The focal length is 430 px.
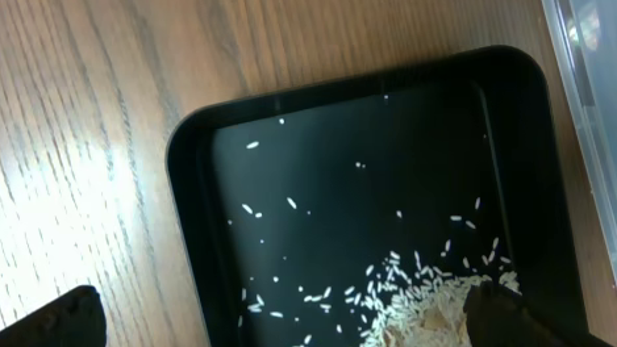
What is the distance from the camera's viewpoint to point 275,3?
0.761 feet

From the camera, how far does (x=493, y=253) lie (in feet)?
0.858

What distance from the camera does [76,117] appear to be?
223mm

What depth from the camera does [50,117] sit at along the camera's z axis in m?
0.221

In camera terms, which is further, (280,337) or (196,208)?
(280,337)

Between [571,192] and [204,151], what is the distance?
8.69 inches

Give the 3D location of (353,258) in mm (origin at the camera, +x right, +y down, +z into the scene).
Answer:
(25, 48, 248)

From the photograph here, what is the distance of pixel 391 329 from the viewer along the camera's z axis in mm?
254

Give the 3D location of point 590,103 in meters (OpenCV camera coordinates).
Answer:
(0.168, -0.042, 0.263)

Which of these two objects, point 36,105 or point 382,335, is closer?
point 36,105

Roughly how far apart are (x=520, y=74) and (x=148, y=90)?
19.5 cm

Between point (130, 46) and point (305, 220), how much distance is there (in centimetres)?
13.5

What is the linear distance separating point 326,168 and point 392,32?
8.7 centimetres

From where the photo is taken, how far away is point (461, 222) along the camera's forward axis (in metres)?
0.256

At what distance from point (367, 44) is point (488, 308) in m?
0.184

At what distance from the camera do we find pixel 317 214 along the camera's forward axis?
24.3 cm

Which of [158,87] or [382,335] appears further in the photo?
[382,335]

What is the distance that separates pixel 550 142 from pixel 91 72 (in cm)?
24.0

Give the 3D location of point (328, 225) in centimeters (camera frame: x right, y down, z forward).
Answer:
(1.1, 2.9, 24.4)

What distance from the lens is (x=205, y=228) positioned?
0.748 ft

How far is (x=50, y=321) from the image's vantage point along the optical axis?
0.075m
